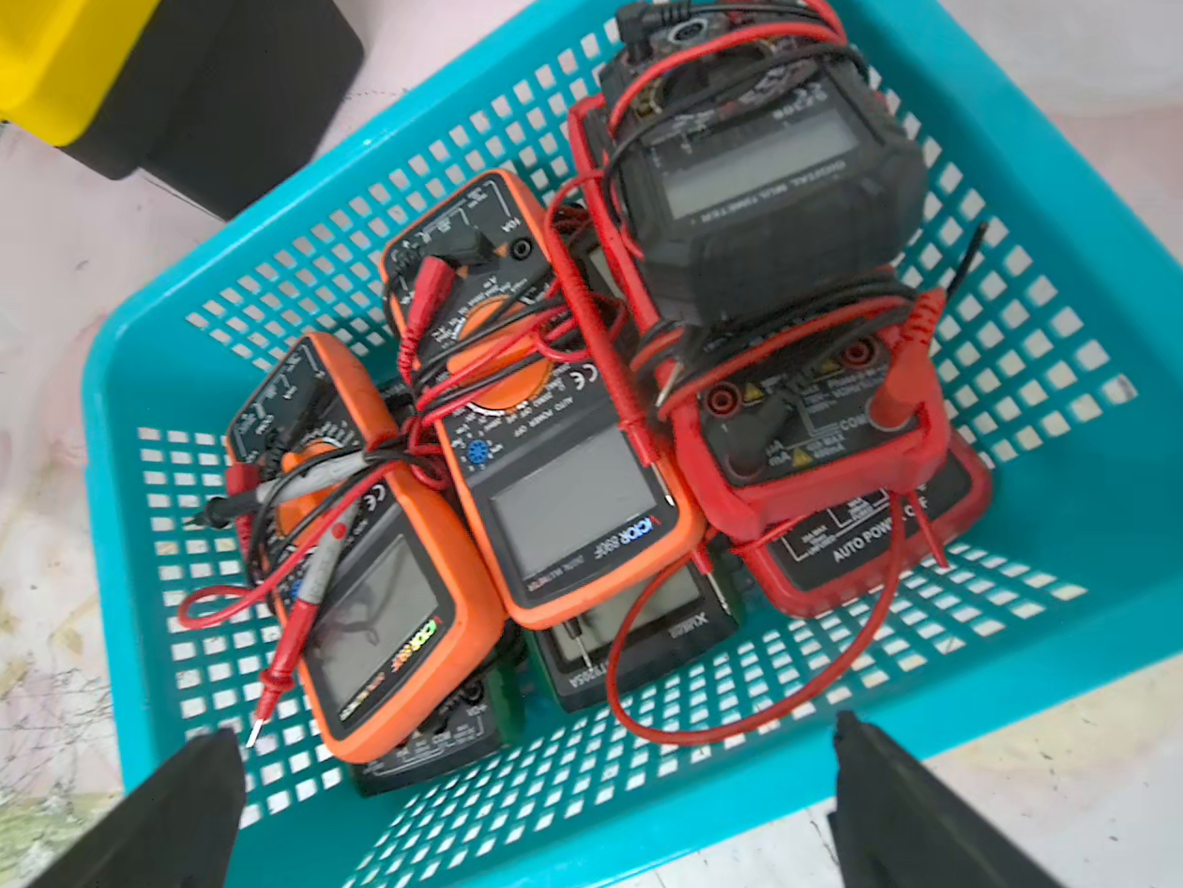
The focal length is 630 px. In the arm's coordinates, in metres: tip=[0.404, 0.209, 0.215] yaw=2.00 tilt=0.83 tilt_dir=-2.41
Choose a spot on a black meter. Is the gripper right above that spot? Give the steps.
Black meter: at (693, 610)
Where the gripper would land: (665, 682)
Gap right in the image ≈ 0.013 m
Gap up in the image ≈ 0.025 m
Image right, in the arm's axes = (cos(yaw), sin(yaw)) = (cos(2.00), sin(2.00)) = (-0.416, 0.909)
Image up, in the arm's axes = (-sin(yaw), cos(yaw)) = (-0.909, -0.416)
Move = gap right * image right + gap up * image up = 0.013 * (-0.416, 0.909) + 0.025 * (-0.909, -0.416) = (-0.028, 0.001) m
Goal = tip + move = (0.404, 0.209) + (-0.028, 0.001) = (0.376, 0.210) m
Length of the move = sqrt((-0.028)^2 + 0.001^2) = 0.028 m
Lined up (within 0.02 m)? 0.028 >= 0.02, so no
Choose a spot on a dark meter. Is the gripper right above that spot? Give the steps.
Dark meter: at (768, 179)
Where the gripper would land: (665, 682)
Gap right in the image ≈ 0.047 m
Gap up in the image ≈ 0.116 m
Image right, in the arm's axes = (cos(yaw), sin(yaw)) = (cos(2.00), sin(2.00)) = (-0.416, 0.909)
Image up, in the arm's axes = (-sin(yaw), cos(yaw)) = (-0.909, -0.416)
Move = gap right * image right + gap up * image up = 0.047 * (-0.416, 0.909) + 0.116 * (-0.909, -0.416) = (-0.125, -0.006) m
Goal = tip + move = (0.404, 0.209) + (-0.125, -0.006) = (0.279, 0.203) m
Length of the move = sqrt((-0.125)^2 + (-0.006)^2) = 0.125 m
Lined up (within 0.02 m)? 0.125 >= 0.02, so no
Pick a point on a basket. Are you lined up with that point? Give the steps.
Basket: at (1149, 531)
Where the gripper would land: (665, 682)
Gap right in the image ≈ 0.134 m
Gap up in the image ≈ 0.041 m
Image right, in the arm's axes = (cos(yaw), sin(yaw)) = (cos(2.00), sin(2.00)) = (-0.416, 0.909)
Image up, in the arm's axes = (-sin(yaw), cos(yaw)) = (-0.909, -0.416)
Move = gap right * image right + gap up * image up = 0.134 * (-0.416, 0.909) + 0.041 * (-0.909, -0.416) = (-0.093, 0.105) m
Goal = tip + move = (0.404, 0.209) + (-0.093, 0.105) = (0.311, 0.314) m
Length of the move = sqrt((-0.093)^2 + 0.105^2) = 0.140 m
Lined up (within 0.02 m)? 0.140 >= 0.02, so no
